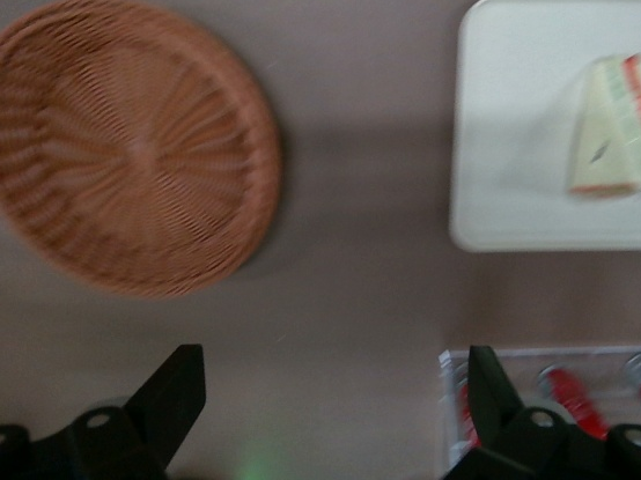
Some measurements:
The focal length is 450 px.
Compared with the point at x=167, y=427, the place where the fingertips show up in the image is higher.
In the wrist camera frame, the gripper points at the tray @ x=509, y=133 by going up.
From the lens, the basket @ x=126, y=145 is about 470mm away.
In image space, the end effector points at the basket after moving up.
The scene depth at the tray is 471mm.
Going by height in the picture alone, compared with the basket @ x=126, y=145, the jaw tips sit lower.
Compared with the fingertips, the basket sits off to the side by 246mm to the left.
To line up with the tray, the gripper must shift right.
